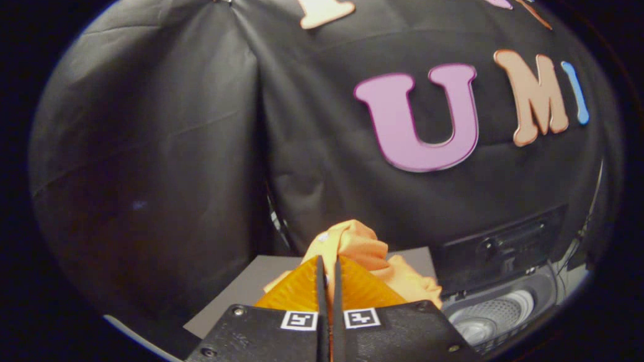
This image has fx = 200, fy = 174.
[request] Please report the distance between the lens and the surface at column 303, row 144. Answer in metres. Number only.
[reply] 0.549
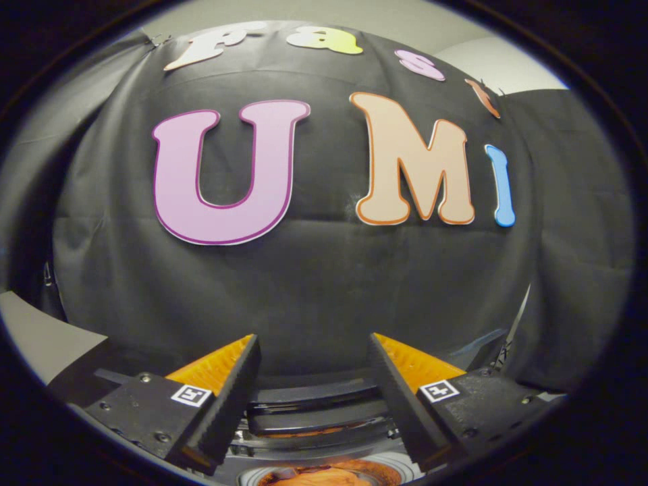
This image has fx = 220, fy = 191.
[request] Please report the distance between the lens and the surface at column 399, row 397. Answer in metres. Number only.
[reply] 0.068
